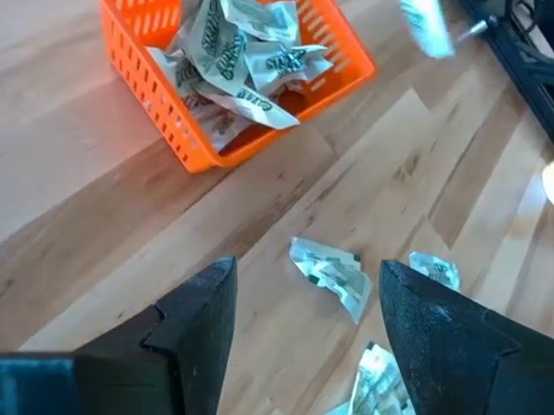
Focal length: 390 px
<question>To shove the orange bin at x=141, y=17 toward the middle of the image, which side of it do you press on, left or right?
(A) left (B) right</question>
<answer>(A) left</answer>
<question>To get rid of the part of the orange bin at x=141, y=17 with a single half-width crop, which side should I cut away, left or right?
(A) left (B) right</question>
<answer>(A) left</answer>
